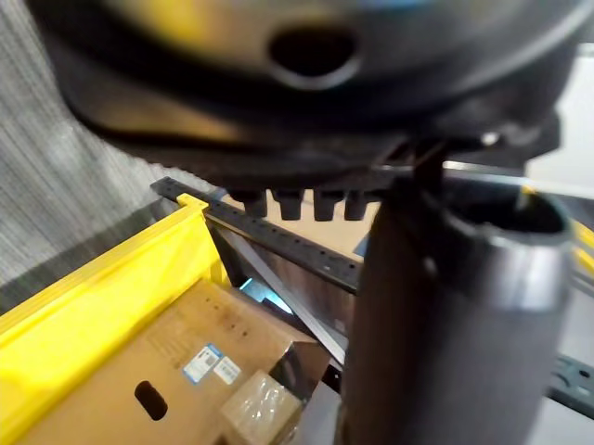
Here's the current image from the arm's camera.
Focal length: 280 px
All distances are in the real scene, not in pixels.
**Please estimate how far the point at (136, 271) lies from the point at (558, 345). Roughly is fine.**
I'd say 0.56m.

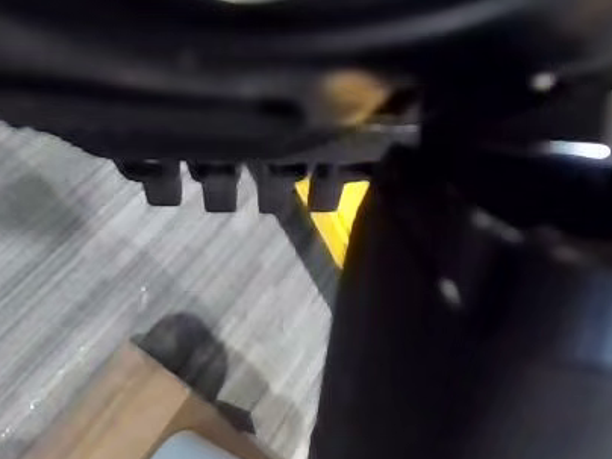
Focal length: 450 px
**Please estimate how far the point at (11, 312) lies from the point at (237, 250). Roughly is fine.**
I'd say 0.40m.

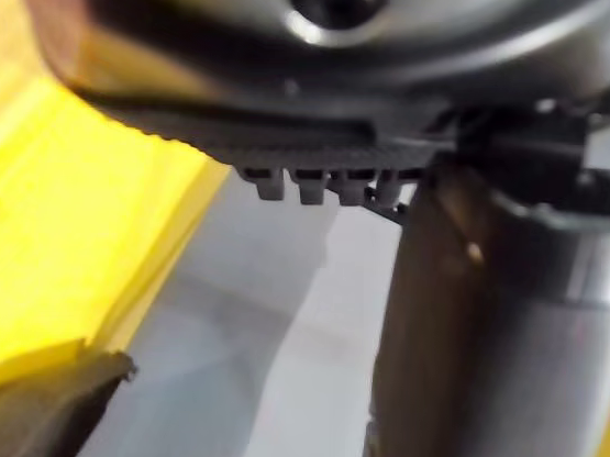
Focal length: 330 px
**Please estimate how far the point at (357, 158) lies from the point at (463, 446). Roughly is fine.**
I'd say 0.05m.

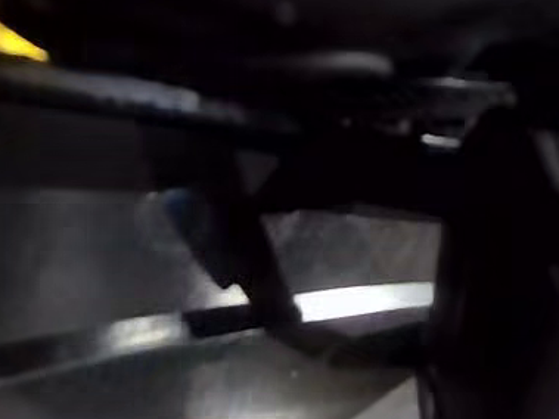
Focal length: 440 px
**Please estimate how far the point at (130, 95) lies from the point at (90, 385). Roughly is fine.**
I'd say 0.06m.

